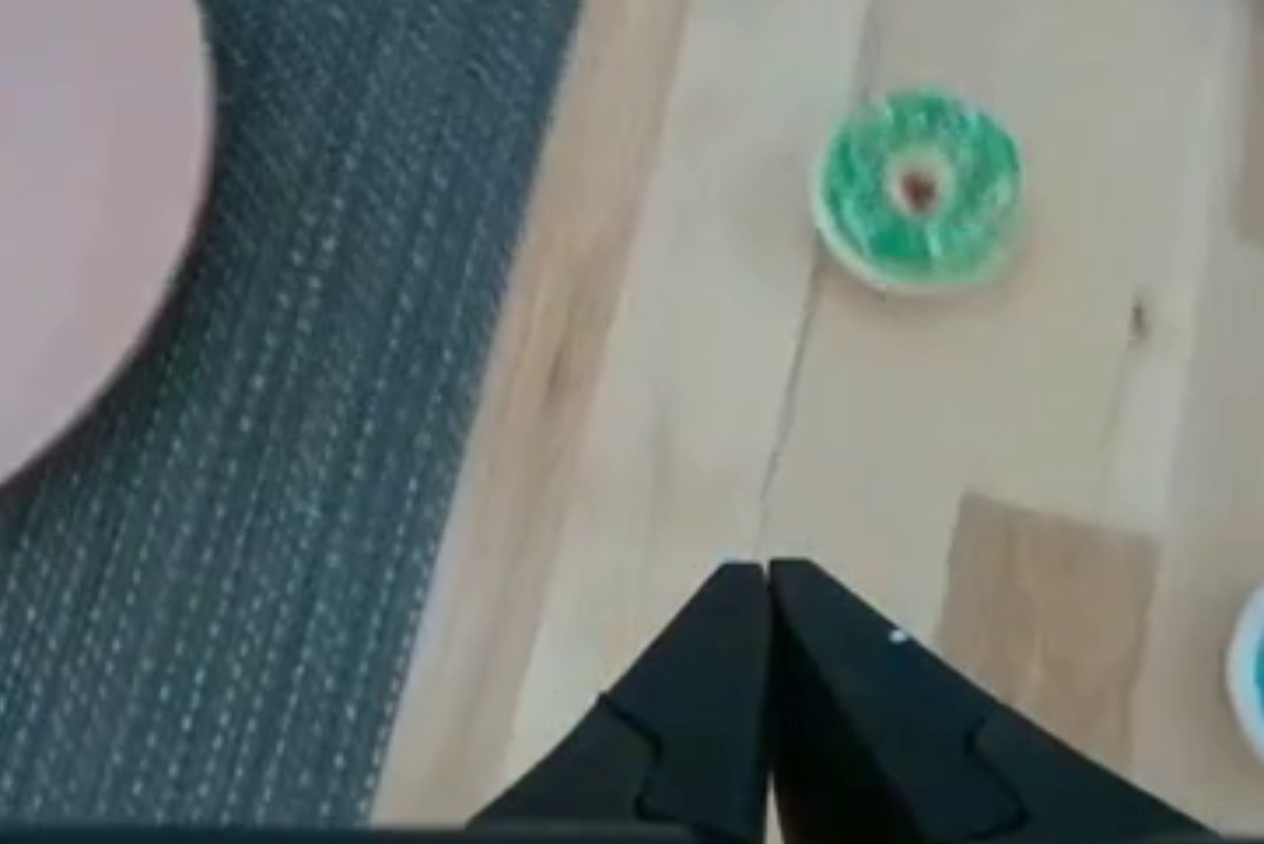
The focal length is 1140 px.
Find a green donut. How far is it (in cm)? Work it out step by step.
Position in the image: (922, 218)
Edge pixels: (817, 190), (1017, 190)
Span in pixels = 1017 - 817 = 200 px
True span ≈ 4.5 cm
Depth = focal length × true span / span in pixels = 1140 × 4.5 / 200 = 25.6 cm
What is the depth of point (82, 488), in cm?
26.5
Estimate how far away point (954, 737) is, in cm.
7.0
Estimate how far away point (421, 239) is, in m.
0.275
